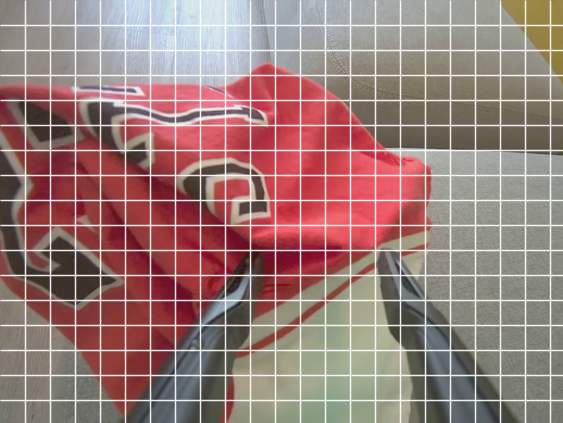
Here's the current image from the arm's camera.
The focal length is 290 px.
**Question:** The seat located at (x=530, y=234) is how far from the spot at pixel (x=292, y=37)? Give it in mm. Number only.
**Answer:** 500

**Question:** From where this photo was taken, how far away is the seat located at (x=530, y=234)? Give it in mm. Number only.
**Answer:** 291

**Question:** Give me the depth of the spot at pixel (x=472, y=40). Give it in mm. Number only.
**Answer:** 535

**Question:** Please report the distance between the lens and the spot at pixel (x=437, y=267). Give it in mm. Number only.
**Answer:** 254

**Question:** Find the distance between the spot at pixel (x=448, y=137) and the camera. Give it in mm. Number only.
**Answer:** 479

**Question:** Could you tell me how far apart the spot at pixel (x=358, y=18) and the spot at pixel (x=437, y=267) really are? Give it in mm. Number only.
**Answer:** 472

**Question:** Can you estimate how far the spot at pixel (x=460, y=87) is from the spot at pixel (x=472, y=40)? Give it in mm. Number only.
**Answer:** 176

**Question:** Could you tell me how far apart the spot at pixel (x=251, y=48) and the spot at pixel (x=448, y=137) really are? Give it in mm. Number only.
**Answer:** 774

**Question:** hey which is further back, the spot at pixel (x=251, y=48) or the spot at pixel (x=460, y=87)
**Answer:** spot at pixel (x=251, y=48)

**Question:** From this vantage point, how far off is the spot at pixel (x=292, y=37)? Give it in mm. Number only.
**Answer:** 537

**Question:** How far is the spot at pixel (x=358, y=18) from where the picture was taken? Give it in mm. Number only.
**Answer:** 504

